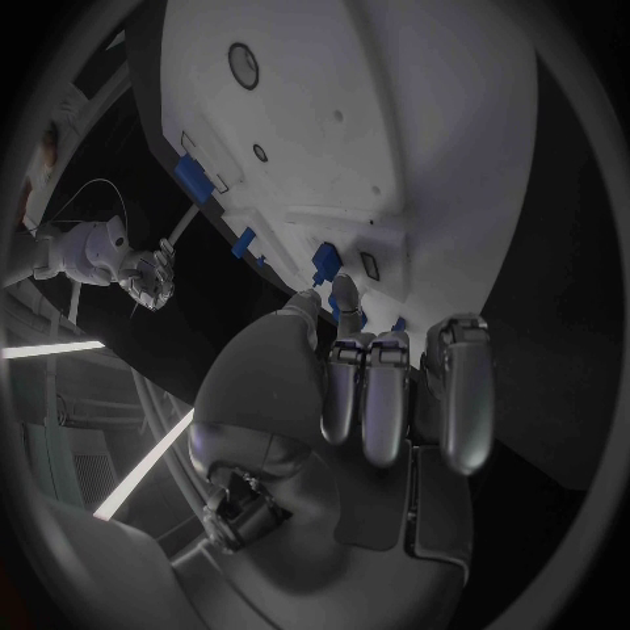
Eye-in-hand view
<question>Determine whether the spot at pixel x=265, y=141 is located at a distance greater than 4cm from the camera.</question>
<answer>yes</answer>
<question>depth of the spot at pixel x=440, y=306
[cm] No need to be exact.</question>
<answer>11cm</answer>
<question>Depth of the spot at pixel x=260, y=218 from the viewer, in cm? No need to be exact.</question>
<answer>21cm</answer>
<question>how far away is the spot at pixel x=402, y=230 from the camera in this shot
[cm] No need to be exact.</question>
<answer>9cm</answer>
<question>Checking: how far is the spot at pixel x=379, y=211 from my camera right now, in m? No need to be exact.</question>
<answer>0.08m</answer>
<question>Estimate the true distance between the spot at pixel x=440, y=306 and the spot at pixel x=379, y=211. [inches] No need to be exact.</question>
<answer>3in</answer>
